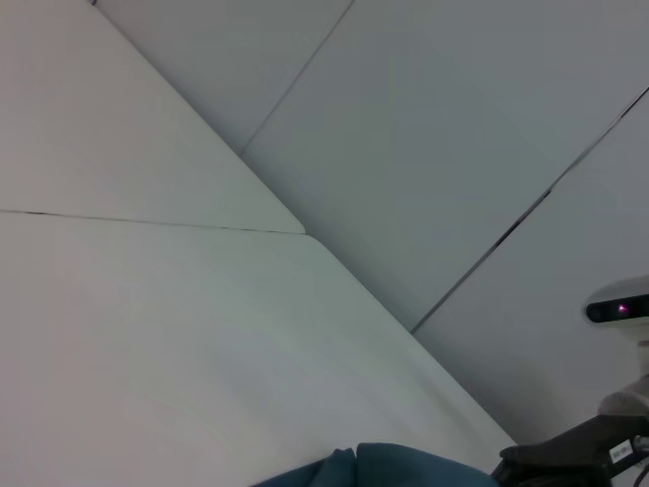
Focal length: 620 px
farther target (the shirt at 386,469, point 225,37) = point 225,37
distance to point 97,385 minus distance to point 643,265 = -36.9 centimeters
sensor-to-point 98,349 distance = 39.1 centimeters
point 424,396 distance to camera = 68.8 centimeters
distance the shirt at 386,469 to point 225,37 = 77.3 centimeters
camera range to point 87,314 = 41.1 centimeters
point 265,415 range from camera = 45.3 centimeters
